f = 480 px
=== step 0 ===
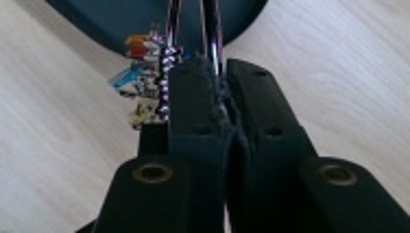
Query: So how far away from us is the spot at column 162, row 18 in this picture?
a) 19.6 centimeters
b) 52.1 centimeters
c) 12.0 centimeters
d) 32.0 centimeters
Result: d) 32.0 centimeters
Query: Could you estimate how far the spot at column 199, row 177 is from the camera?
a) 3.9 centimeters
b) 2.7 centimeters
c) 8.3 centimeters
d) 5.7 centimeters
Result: c) 8.3 centimeters
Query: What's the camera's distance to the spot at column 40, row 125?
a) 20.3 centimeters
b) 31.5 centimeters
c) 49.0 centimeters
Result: b) 31.5 centimeters
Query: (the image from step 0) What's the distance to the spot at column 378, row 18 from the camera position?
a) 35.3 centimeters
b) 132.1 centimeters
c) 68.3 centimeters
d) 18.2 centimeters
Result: a) 35.3 centimeters
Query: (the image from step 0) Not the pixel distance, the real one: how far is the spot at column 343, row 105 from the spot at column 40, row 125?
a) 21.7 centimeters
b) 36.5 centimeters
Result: a) 21.7 centimeters
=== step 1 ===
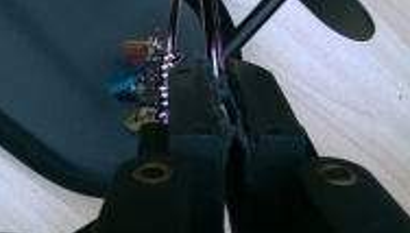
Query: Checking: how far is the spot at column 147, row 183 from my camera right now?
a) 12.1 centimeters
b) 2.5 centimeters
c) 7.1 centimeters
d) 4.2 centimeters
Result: c) 7.1 centimeters
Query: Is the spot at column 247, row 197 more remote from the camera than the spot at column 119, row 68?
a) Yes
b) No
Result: b) No
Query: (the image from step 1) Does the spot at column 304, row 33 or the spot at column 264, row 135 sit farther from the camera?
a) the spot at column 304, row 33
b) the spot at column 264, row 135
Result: a) the spot at column 304, row 33
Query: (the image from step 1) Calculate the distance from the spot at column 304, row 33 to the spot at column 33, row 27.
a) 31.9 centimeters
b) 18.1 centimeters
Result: b) 18.1 centimeters
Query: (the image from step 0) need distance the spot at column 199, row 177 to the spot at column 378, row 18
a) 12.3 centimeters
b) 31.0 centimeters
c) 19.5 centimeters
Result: b) 31.0 centimeters
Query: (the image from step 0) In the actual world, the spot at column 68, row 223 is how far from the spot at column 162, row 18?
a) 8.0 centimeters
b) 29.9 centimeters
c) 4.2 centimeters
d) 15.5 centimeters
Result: d) 15.5 centimeters
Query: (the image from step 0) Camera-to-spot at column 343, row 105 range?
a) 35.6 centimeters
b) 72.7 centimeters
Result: a) 35.6 centimeters
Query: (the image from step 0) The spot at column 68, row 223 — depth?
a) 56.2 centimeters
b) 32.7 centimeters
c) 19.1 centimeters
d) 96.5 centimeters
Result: b) 32.7 centimeters
